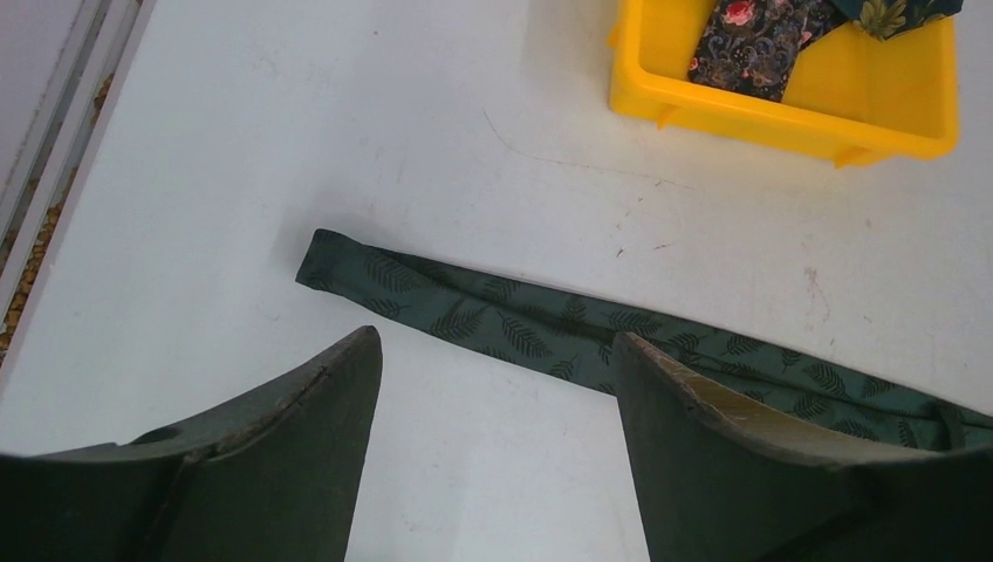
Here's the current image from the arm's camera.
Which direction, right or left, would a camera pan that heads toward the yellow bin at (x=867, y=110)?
right

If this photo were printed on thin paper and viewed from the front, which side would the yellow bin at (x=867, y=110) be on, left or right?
right

